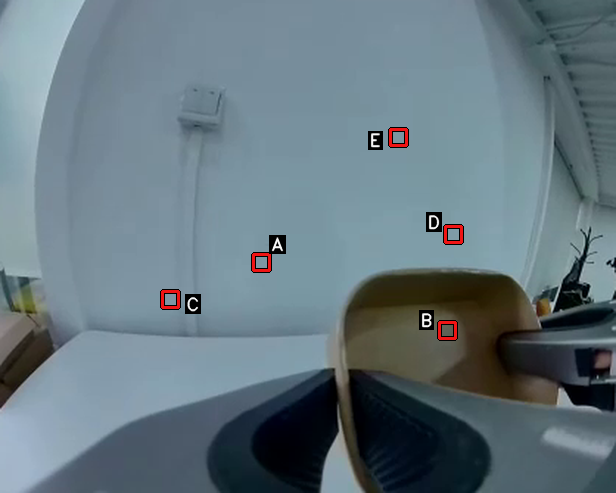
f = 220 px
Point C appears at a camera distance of 46.2 centimetres.
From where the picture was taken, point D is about 72.4 centimetres away.
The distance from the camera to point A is 51.8 centimetres.
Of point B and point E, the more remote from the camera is point E.
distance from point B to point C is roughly 53.0 centimetres
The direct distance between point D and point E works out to 42.4 centimetres.
